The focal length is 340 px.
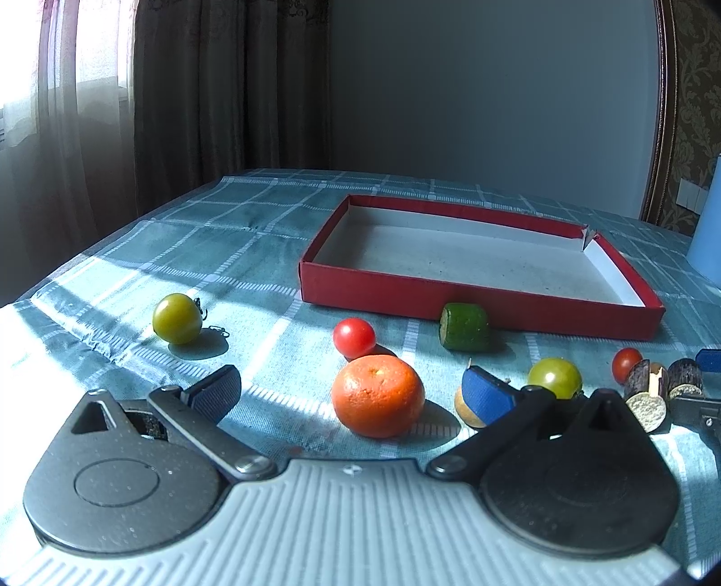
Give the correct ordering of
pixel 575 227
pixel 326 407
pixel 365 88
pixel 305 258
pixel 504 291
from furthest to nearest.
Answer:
1. pixel 365 88
2. pixel 575 227
3. pixel 305 258
4. pixel 504 291
5. pixel 326 407

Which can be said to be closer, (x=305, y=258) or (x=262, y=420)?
(x=262, y=420)

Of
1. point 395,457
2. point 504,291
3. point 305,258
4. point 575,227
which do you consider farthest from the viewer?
point 575,227

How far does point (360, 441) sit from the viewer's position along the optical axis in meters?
0.153

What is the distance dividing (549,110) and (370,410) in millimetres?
1204

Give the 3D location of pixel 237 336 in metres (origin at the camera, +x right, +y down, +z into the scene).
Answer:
(-0.079, 0.034, 0.222)

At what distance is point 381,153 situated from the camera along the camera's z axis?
1.263 meters

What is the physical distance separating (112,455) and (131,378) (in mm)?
152

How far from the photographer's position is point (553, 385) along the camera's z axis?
0.155 metres

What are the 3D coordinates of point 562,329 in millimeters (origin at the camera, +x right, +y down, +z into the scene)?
(163, 33, 223)

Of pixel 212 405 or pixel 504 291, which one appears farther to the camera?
pixel 504 291

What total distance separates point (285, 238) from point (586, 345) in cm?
31.6

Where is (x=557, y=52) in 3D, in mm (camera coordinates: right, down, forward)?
(704, -804, 775)

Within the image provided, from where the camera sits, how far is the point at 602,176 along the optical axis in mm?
889

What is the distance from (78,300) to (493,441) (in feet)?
1.142

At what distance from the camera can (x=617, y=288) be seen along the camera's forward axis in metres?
0.282

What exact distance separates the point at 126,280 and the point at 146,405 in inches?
10.16

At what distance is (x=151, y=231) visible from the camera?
0.387 m

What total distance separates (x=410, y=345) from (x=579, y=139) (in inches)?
44.64

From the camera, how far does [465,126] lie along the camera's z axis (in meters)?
1.072

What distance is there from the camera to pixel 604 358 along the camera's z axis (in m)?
0.203

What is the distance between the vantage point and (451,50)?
95.3 centimetres

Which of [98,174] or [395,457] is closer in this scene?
[395,457]
